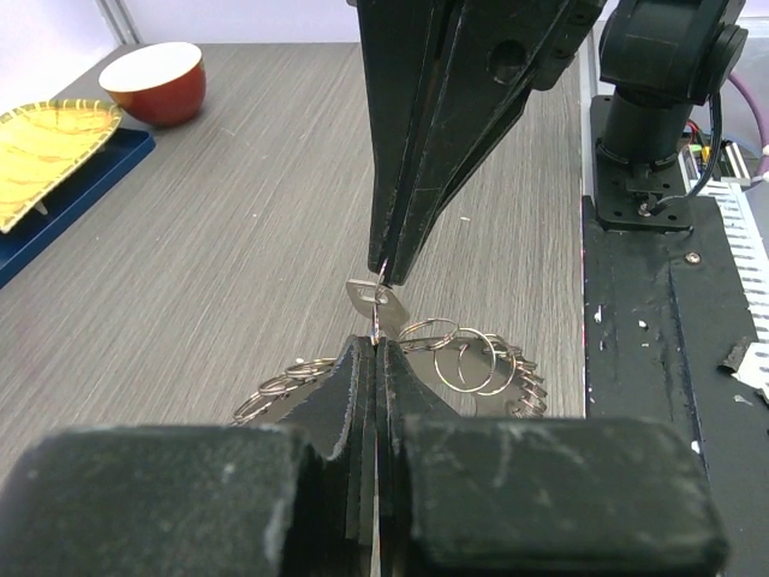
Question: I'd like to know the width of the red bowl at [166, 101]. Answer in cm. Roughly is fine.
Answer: 10 centimetres.

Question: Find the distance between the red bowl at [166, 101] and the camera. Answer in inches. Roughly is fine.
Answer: 20 inches.

